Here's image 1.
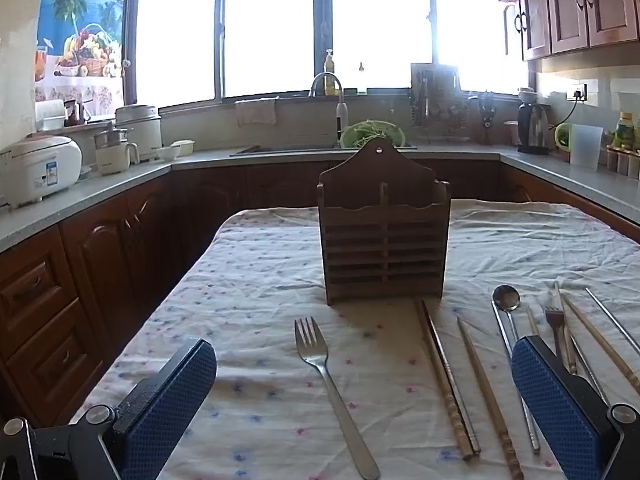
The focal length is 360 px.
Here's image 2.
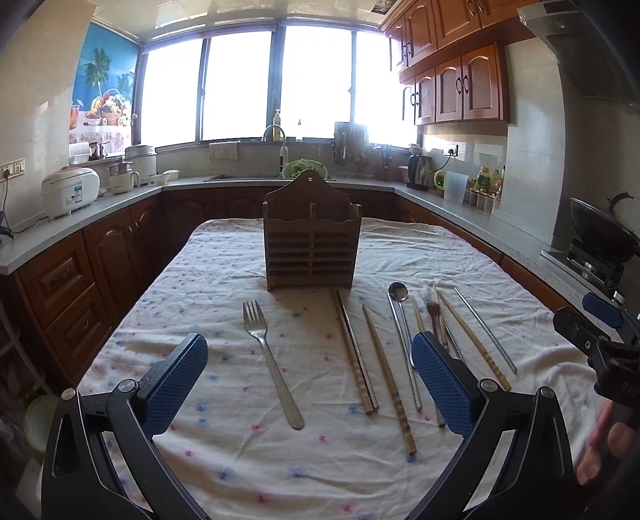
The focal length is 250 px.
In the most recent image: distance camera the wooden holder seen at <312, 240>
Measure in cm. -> Close to 36.5 cm.
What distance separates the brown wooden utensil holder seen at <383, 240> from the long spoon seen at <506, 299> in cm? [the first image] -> Best guess: 16.2 cm.
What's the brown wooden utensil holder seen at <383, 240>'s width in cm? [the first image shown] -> Somewhere near 14.5 cm.
